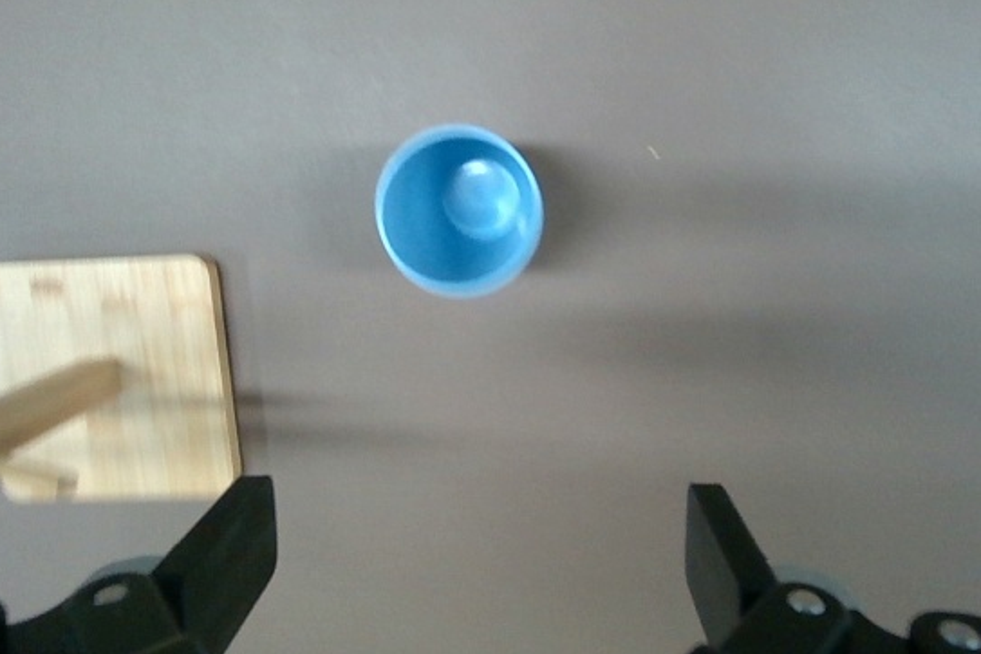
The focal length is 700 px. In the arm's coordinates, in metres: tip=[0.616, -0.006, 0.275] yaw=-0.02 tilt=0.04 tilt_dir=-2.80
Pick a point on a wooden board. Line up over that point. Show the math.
Wooden board: at (165, 439)
Going straight down, the gripper lands at: (528, 309)
Gap right in the image ≈ -0.238 m
Gap up in the image ≈ -0.084 m
Image right, in the arm's axes = (cos(yaw), sin(yaw)) = (cos(-0.02), sin(-0.02)) = (1.000, -0.020)
Image up, in the arm's axes = (-sin(yaw), cos(yaw)) = (0.020, 1.000)
Move = gap right × image right + gap up × image up = -0.238 × (1.000, -0.020) + (-0.084) × (0.020, 1.000) = (-0.240, -0.079) m
New position = tip + move = (0.616, -0.006) + (-0.240, -0.079) = (0.376, -0.085) m
Distance to move = √((-0.240)² + (-0.079)²) = 0.253 m
Already lined up (within 0.02 m)? 0.253 ≥ 0.02, so no
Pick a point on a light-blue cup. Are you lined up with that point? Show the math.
Light-blue cup: at (457, 194)
Going straight down, the gripper lands at: (528, 309)
Gap right in the image ≈ -0.041 m
Gap up in the image ≈ 0.073 m
Image right, in the arm's axes = (cos(yaw), sin(yaw)) = (cos(-0.02), sin(-0.02)) = (1.000, -0.020)
Image up, in the arm's axes = (-sin(yaw), cos(yaw)) = (0.020, 1.000)
Move = gap right × image right + gap up × image up = -0.041 × (1.000, -0.020) + 0.073 × (0.020, 1.000) = (-0.040, 0.074) m
New position = tip + move = (0.616, -0.006) + (-0.040, 0.074) = (0.576, 0.068) m
Distance to move = √((-0.040)² + 0.074²) = 0.084 m
Lined up (within 0.02 m)? 0.084 ≥ 0.02, so no
